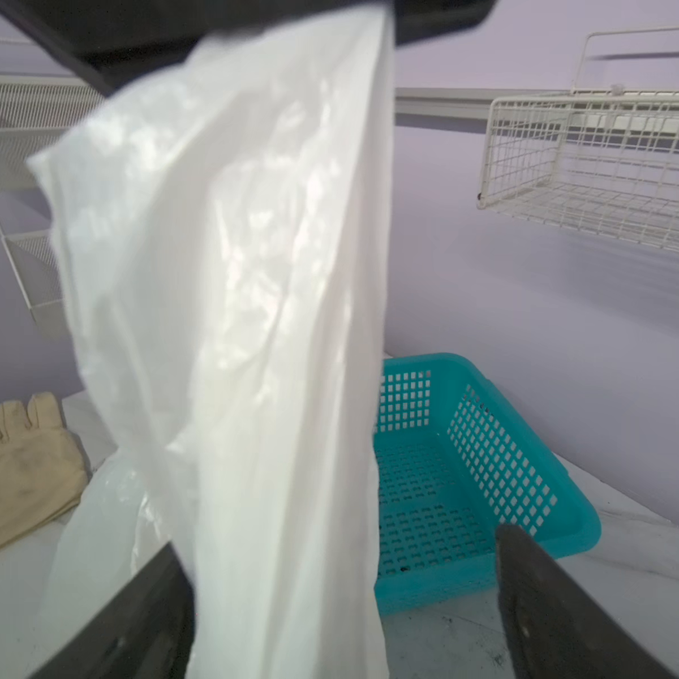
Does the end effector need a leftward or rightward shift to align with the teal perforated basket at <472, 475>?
Right.

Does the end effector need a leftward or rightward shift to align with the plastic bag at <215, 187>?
Left.

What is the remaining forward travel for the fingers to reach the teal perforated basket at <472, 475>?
10.8 inches.

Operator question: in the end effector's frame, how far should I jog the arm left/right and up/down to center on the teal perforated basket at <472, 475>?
6.3 inches right and 10.5 inches down.

